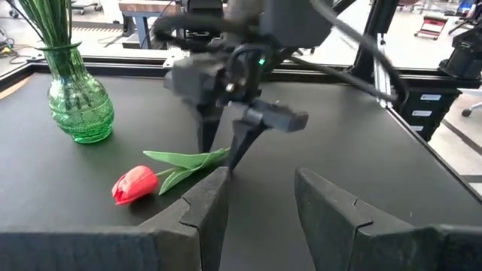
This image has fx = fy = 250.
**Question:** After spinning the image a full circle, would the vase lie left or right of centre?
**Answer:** left

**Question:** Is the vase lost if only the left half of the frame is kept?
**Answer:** no

